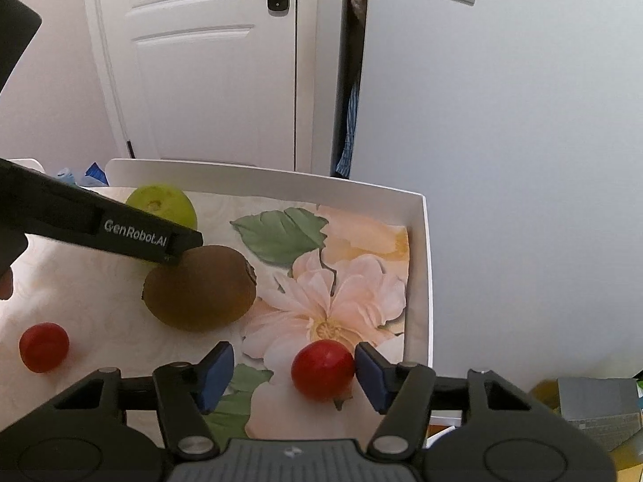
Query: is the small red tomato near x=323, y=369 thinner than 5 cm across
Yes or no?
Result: Yes.
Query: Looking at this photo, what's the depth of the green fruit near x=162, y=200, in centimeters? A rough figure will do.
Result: 20 cm or so.
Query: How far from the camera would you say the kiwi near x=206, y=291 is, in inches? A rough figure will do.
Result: Its depth is about 7 in.
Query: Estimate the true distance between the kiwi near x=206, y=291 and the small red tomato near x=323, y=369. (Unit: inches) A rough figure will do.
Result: roughly 3 in
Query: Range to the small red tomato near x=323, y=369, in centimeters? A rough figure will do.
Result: I'd estimate 15 cm.
